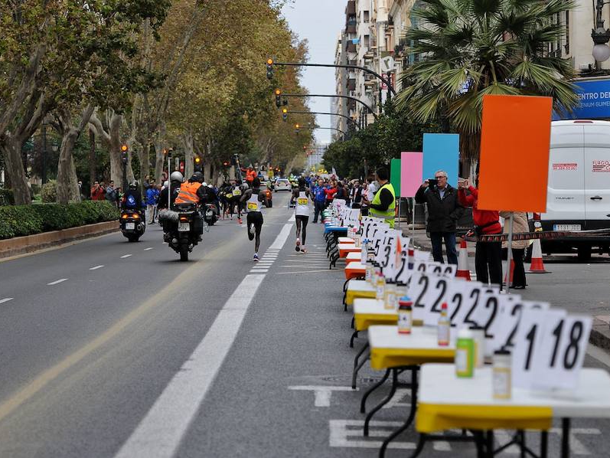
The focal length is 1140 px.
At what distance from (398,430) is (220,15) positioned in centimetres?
4542

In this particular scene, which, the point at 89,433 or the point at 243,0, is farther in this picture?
the point at 243,0

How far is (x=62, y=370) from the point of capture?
9.93 metres

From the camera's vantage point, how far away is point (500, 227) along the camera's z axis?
16.6 metres

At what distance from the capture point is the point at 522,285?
689 inches

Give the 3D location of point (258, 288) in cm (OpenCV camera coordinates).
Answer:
(-73, 93, 1788)

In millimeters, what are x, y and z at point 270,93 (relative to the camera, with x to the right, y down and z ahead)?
(-2343, -9245, 77466)

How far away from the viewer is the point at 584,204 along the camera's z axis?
924 inches

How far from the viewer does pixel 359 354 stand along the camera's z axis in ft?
27.8

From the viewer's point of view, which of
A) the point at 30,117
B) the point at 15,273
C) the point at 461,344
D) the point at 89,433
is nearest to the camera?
the point at 461,344

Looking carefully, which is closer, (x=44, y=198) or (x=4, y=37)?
(x=4, y=37)

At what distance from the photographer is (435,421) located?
5.13m

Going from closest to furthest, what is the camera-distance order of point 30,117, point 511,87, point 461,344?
point 461,344 → point 511,87 → point 30,117

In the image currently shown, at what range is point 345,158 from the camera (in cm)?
7929

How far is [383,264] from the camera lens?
10.9 m

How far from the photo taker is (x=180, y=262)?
78.7 ft

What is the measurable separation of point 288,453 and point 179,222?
17.1 meters

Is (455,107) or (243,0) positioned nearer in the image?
(455,107)

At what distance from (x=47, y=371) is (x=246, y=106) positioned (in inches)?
2586

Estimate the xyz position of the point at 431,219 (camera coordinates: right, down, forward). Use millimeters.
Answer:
(2126, -161, 19135)

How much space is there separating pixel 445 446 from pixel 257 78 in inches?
1995

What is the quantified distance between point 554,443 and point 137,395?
3.22m

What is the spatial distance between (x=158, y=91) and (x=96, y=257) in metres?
29.2
